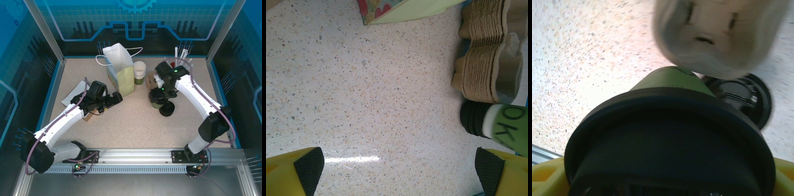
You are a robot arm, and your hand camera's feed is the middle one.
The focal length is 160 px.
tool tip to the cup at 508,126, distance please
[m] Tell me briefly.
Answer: The gap is 0.246 m.
